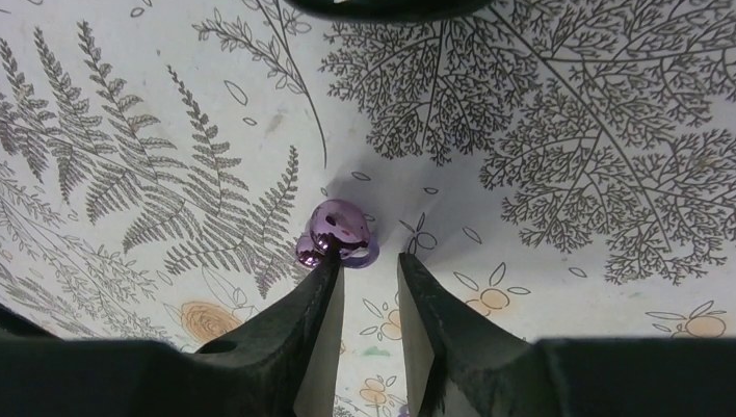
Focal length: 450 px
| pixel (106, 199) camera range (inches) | 7.1 |
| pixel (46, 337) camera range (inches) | 11.3 |
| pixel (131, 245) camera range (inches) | 7.7 |
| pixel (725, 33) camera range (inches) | 3.5 |
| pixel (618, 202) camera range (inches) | 4.6 |
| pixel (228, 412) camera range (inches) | 1.9 |
